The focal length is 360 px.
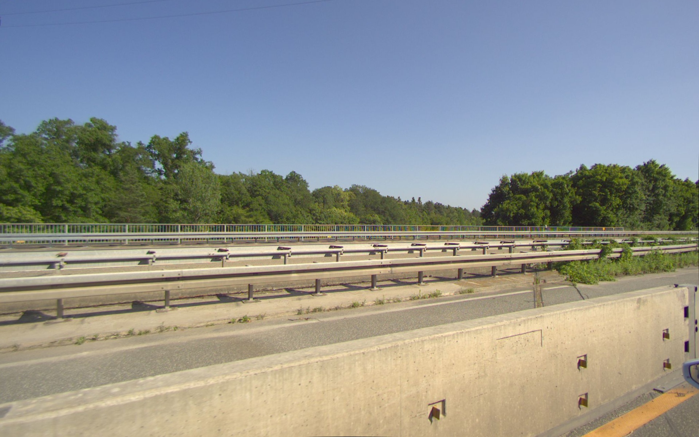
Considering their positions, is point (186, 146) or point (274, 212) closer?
point (186, 146)

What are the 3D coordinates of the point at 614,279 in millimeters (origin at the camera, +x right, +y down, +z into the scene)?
(7388, 1583, 10098)

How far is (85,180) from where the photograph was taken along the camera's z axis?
4065 centimetres

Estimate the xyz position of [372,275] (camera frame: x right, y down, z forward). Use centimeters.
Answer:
(44, 113, 780)

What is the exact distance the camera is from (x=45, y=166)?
3868 centimetres

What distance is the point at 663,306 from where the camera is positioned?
141 inches

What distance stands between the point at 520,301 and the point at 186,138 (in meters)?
69.7

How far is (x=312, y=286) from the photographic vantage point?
763cm

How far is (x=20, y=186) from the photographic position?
37984 millimetres

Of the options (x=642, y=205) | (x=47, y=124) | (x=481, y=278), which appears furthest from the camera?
(x=47, y=124)

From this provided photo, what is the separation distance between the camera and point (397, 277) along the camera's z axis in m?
8.84

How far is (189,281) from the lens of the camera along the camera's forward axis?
5535mm

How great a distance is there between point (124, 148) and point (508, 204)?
183ft

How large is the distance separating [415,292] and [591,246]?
8.60 meters

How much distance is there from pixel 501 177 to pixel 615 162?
811 inches

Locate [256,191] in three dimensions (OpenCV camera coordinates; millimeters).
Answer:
(-20228, -5970, 75593)

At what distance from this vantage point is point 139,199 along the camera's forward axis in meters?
46.9

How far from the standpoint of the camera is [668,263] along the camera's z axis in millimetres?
13450

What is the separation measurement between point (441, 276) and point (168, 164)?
211ft

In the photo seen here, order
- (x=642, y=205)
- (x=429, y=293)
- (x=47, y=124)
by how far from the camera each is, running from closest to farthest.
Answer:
1. (x=429, y=293)
2. (x=642, y=205)
3. (x=47, y=124)

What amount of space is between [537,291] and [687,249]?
14828mm

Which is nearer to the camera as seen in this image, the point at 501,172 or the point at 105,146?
the point at 501,172
